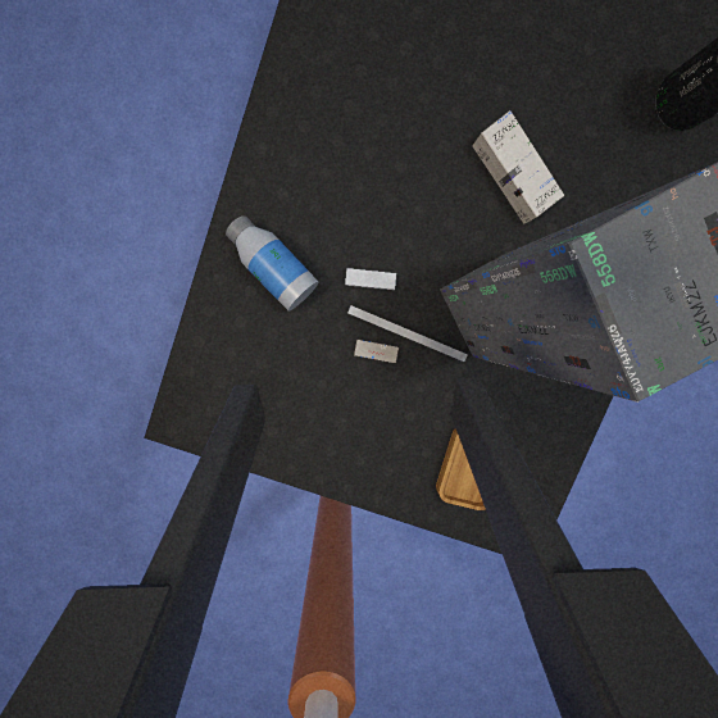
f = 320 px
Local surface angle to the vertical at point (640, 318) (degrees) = 90°
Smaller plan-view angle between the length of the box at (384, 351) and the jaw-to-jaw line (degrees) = 12°
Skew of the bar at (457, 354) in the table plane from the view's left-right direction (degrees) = 23°
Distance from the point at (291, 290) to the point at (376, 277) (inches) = 4in
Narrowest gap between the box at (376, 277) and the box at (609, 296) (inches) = 2in
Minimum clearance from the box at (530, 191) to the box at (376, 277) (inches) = 6in
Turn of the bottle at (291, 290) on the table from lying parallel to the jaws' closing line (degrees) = 48°
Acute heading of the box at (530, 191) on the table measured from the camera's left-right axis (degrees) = 52°
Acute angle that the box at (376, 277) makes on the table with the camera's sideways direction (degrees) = 5°
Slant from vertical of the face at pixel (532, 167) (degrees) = 90°
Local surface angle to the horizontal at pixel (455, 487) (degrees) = 0°
